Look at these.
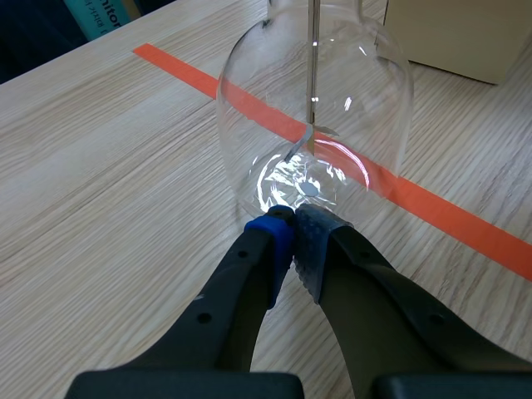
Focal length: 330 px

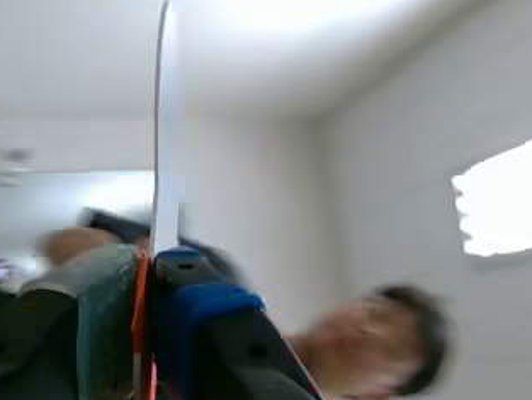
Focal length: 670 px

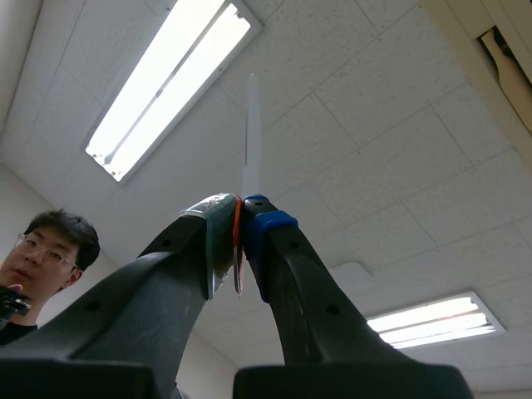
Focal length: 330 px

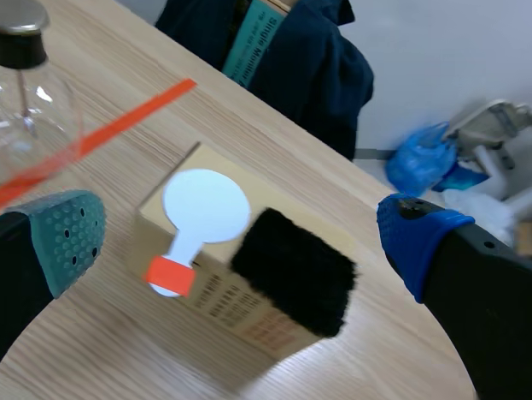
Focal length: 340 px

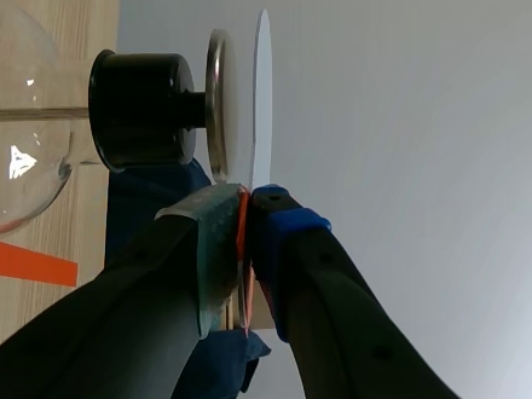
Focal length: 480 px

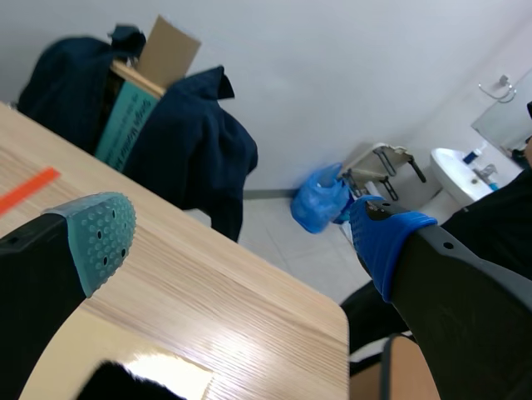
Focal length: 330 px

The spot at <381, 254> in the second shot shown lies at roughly 255.6 cm from the camera.
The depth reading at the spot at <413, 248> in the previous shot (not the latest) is 100.9 cm.
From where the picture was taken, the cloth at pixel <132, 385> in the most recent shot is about 24.8 cm away.
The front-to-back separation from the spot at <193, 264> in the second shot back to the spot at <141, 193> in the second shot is 241.9 cm.
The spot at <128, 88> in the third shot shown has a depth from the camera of 151.5 cm.
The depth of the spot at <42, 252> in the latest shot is 8.0 cm.
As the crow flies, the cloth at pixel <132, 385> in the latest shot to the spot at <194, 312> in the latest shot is 18.3 cm.
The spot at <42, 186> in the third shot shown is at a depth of 216.9 cm.
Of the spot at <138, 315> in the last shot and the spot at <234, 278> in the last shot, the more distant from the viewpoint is the spot at <234, 278> in the last shot.
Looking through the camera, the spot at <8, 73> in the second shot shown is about 195.7 cm away.
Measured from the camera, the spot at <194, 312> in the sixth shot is 43.1 cm away.
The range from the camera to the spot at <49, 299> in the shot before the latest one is 34.6 cm.
